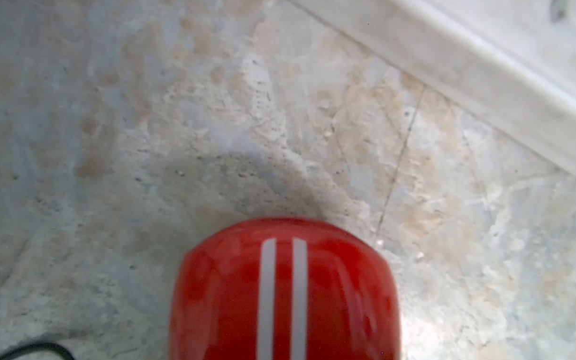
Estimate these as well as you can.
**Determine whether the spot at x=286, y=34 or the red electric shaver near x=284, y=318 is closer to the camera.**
The red electric shaver near x=284, y=318

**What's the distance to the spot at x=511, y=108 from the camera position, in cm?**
8.3 centimeters

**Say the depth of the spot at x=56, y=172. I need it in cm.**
8.9 centimeters

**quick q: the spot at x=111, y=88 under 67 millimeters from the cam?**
No

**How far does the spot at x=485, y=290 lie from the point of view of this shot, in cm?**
10.2 centimeters

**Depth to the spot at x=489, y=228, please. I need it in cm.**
10.1 centimeters

